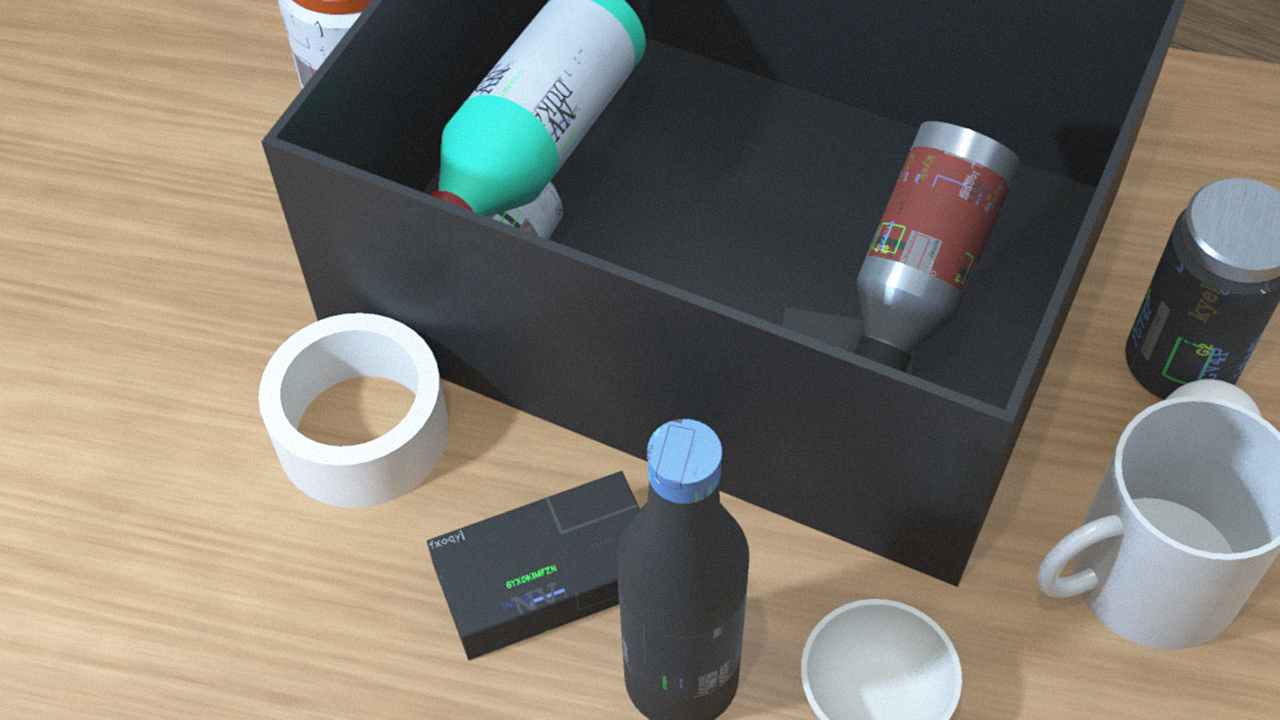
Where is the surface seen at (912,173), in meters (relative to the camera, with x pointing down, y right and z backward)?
(-0.101, 0.148, -0.895)

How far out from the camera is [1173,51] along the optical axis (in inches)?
43.12

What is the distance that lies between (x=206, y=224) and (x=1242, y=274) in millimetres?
609

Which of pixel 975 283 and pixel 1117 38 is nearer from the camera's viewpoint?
pixel 1117 38

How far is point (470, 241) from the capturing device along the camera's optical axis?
32.53 inches

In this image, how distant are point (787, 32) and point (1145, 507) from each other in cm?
36.9

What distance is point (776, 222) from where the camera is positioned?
101.8cm

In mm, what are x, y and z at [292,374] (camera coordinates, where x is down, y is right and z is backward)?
(8, -194, -920)

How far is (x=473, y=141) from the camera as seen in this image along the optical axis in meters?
0.896

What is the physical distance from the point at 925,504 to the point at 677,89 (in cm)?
37.3

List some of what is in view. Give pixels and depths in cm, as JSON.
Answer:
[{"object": "jar", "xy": [1210, 289], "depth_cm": 85.1}, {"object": "bowl", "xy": [880, 665], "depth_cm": 85.5}]

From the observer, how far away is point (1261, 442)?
0.823 metres

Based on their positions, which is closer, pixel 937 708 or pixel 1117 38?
pixel 937 708

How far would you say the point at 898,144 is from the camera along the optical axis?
3.447 feet

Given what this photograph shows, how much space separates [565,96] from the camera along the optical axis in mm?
924

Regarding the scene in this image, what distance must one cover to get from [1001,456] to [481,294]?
0.281m

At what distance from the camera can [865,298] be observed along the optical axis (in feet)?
2.948

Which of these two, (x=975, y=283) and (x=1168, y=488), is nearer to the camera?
(x=1168, y=488)
